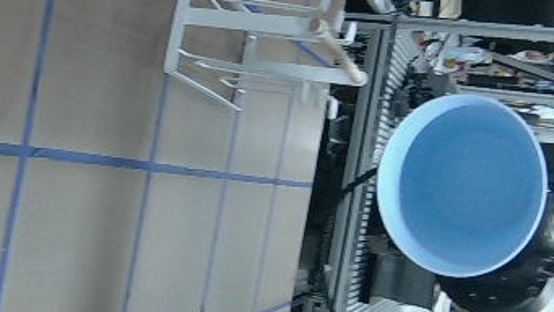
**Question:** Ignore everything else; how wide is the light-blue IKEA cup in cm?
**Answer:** 8.7 centimetres

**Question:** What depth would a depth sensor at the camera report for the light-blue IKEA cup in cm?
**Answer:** 42.8 centimetres

